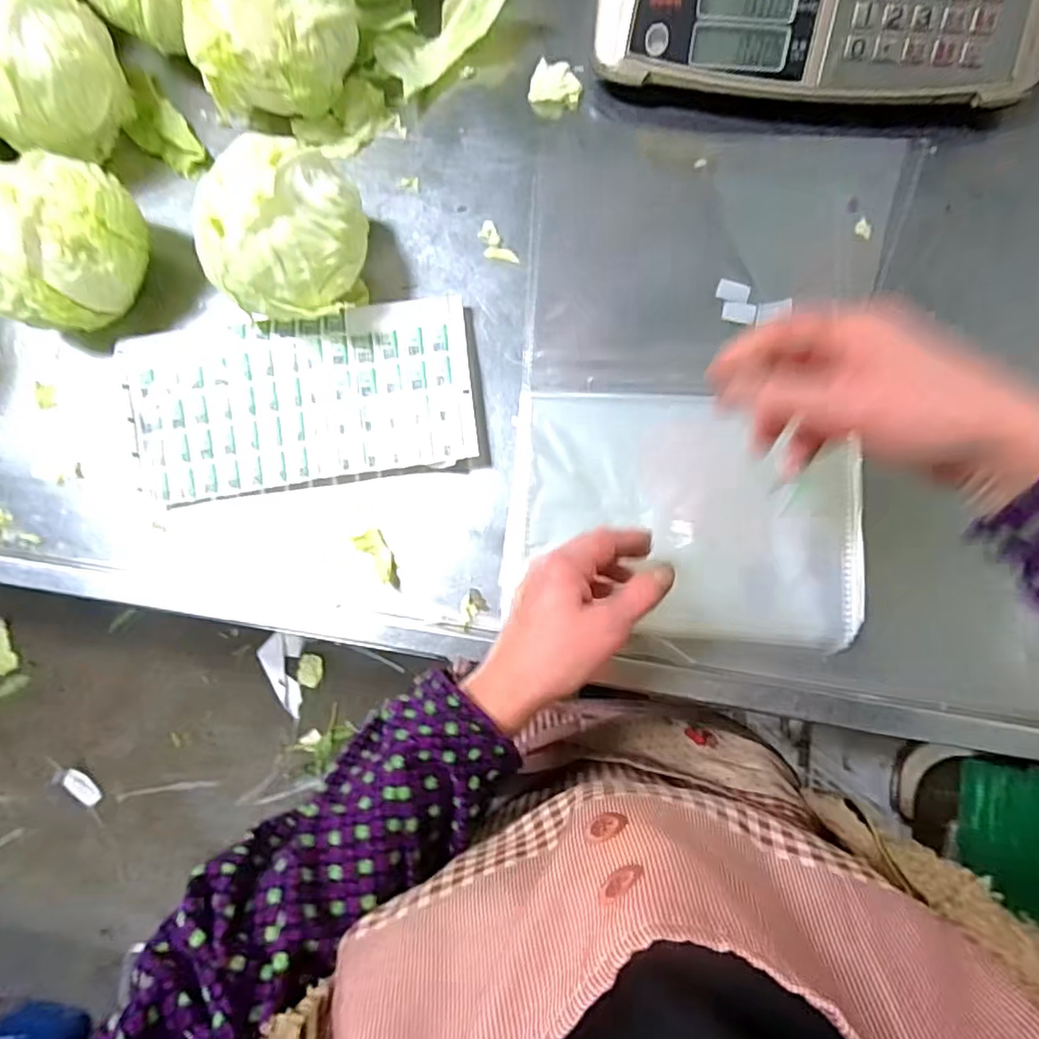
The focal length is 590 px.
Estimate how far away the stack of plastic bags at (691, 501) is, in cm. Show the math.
Edges: (509, 501), (863, 532)
Physical span ≈ 26.9 cm
Span in the image = sqrt((863 - 509)^2 + (532 - 501)^2) = 355 px
Depth = focal length * physical span / span in the image = 590 * 26.9 / 355 = 44.7 cm
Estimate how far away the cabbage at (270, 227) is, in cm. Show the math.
Edges: (280, 136), (280, 322)
Physical span ≈ 13.6 cm
Span in the image = 322 - 136 = 186 px
Depth = focal length * physical span / span in the image = 590 * 13.6 / 186 = 43.1 cm
